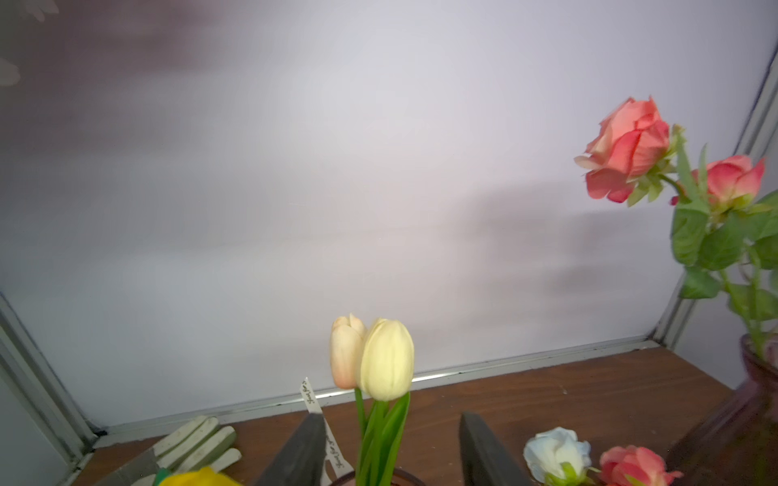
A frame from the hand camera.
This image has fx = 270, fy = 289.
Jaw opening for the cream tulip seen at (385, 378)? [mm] around 31 mm
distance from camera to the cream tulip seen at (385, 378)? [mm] around 158 mm
